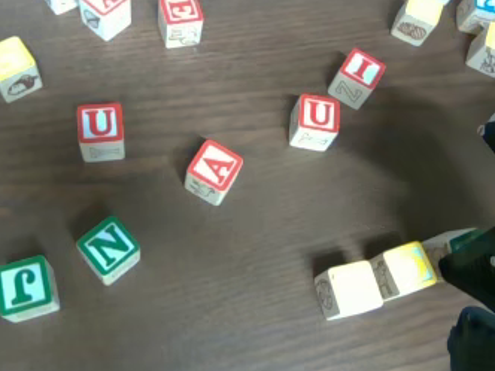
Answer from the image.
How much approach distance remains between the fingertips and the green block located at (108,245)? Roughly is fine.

18 centimetres forward.

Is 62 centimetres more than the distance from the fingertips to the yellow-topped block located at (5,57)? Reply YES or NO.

YES

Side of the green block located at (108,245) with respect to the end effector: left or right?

For the green block located at (108,245), it's left.

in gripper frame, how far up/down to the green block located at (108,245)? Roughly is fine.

You'd move 11 centimetres down.

